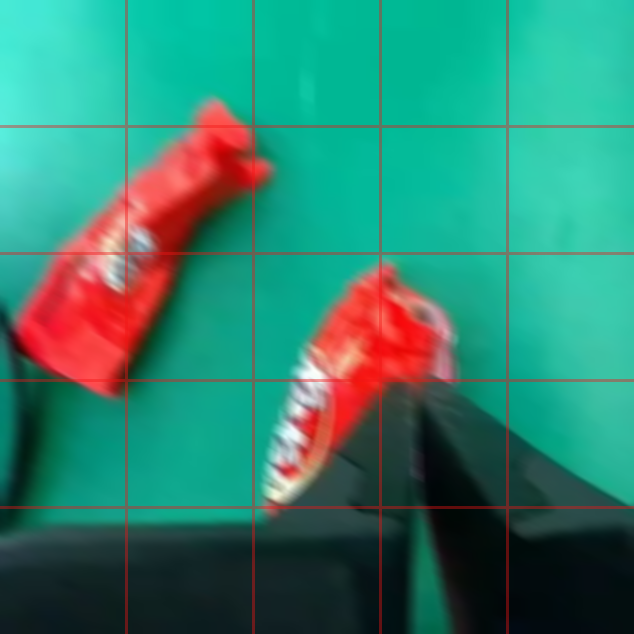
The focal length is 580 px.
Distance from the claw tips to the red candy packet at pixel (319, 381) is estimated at 28 millimetres.
